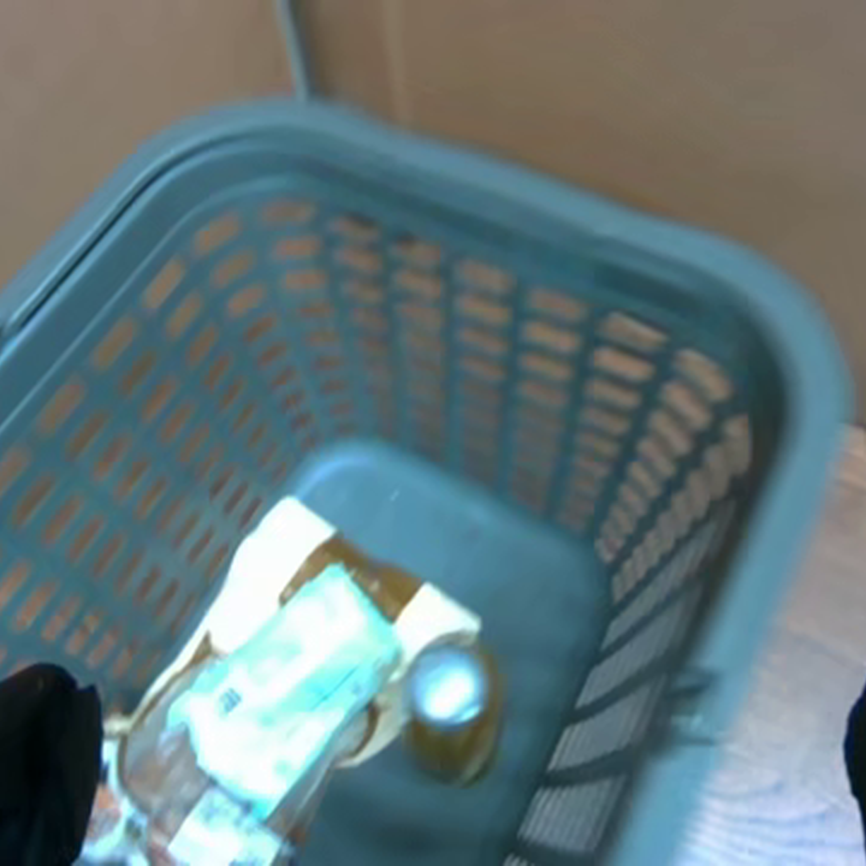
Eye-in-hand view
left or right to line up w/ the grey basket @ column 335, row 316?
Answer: left
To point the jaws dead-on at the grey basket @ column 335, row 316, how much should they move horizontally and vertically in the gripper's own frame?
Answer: left by 59 mm, down by 59 mm
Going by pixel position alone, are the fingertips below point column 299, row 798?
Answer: no
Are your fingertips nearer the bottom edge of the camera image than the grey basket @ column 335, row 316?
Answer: yes
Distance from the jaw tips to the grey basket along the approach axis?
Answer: about 344 mm
